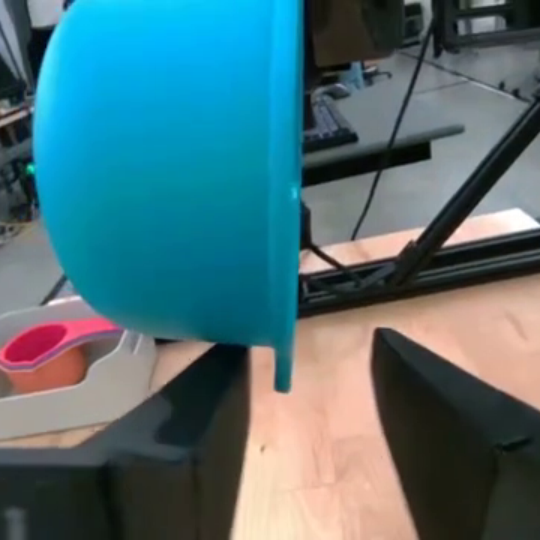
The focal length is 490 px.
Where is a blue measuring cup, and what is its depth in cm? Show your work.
Position in the image: (167, 135)
Edge pixels: (38, 191), (299, 195)
Size in pixels = sqrt((299 - 38)^2 + (195 - 191)^2) = 261 px
True size: about 4.4 cm
Depth = focal length * true size / size in pixels = 490 * 4.4 / 261 = 8.3 cm
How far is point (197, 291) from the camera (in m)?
0.085
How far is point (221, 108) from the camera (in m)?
0.074
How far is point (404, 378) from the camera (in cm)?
8.5
